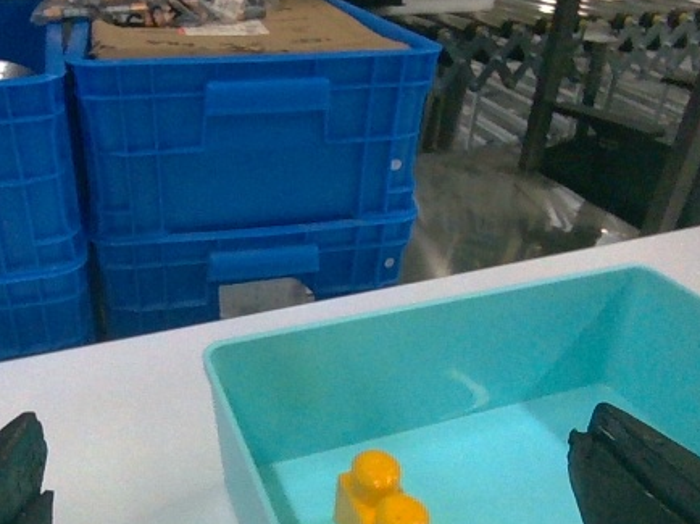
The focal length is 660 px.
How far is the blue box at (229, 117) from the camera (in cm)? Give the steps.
Physical span ≈ 30.3 cm
Endpoints: (82, 133), (424, 97)
Span in the image = √((424 − 82)² + (133 − 97)²) = 344 px
Depth = focal length × physical span / span in the image = 660 × 30.3 / 344 = 58.1 cm
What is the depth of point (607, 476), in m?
0.09
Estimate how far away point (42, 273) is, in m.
0.54
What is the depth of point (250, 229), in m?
0.61
